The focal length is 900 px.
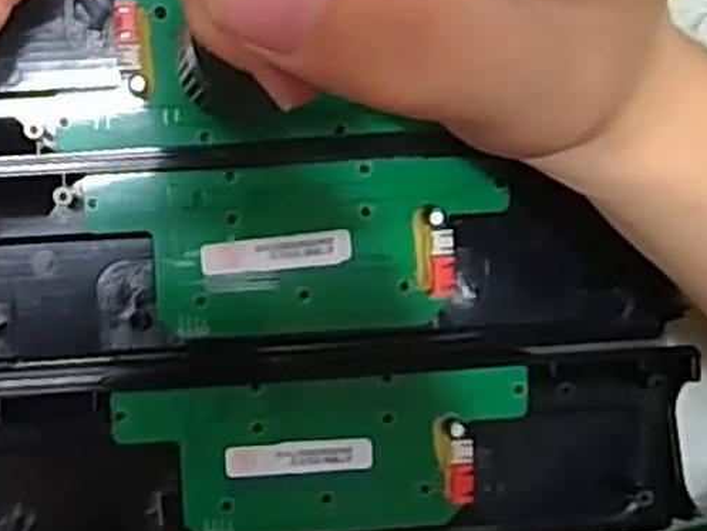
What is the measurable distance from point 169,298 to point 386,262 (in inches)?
2.83

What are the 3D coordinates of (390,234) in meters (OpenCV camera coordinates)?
(0.011, -0.010, 0.304)

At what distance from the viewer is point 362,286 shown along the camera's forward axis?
0.303 meters

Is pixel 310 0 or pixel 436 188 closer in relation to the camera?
pixel 310 0

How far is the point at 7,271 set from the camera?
28.2 cm

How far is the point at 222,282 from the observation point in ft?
0.956

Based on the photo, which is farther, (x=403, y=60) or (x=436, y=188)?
(x=436, y=188)

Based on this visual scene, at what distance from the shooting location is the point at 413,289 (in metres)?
0.306

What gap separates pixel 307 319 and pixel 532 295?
0.087 metres

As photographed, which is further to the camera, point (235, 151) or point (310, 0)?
point (235, 151)

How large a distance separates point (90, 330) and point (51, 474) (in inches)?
2.00

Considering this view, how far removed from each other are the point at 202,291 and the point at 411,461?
91 mm

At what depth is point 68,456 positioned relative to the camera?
0.293m

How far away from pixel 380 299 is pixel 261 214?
4.9 cm

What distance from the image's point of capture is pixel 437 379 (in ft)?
1.025

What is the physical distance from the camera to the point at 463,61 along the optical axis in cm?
11.2

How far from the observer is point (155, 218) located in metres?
0.286

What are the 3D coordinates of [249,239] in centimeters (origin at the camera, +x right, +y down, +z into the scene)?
(-3.4, -0.8, 29.4)

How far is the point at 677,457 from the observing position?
0.334 m

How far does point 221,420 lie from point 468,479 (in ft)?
0.276

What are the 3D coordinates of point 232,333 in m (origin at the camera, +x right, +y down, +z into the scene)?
(-0.040, 0.022, 0.294)
